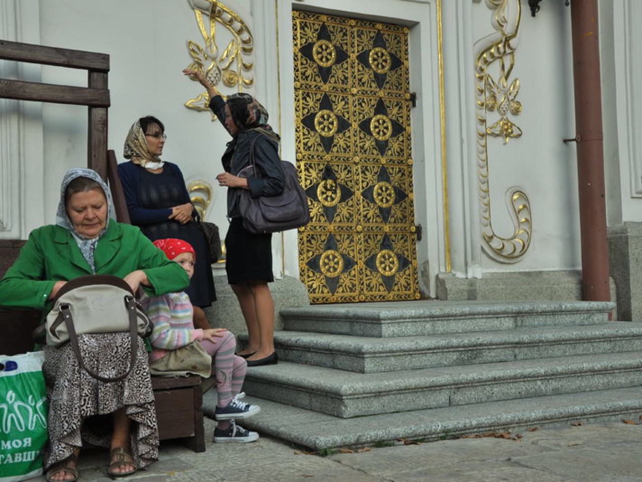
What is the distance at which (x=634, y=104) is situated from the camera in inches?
325

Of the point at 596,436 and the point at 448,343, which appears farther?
the point at 448,343

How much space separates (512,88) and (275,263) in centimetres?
304

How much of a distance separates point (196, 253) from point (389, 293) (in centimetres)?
252

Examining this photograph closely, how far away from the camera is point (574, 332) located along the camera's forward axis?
18.8 feet

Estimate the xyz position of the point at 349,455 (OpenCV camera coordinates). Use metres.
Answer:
(0.13, 1.01, 3.92)

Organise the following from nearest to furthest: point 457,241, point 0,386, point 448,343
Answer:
point 0,386 < point 448,343 < point 457,241

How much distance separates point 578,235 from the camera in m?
8.23

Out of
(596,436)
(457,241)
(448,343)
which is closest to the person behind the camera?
(596,436)

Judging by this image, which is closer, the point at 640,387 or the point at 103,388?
the point at 103,388

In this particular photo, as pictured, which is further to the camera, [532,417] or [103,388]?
[532,417]

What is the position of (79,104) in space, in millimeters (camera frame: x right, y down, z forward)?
(-1641, -925, 5633)

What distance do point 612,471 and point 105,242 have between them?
2.50m

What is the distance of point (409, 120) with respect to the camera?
7793 millimetres

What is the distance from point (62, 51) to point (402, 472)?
3681 millimetres

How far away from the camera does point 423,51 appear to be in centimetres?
768

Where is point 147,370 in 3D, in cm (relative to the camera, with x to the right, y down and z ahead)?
(-77, 57, 368)

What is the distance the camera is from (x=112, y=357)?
356 cm

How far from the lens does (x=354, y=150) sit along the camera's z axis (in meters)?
7.52

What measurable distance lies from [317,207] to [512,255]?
199 centimetres

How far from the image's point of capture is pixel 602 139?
786 cm

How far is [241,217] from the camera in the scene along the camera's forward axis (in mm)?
5348

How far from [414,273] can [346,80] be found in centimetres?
188
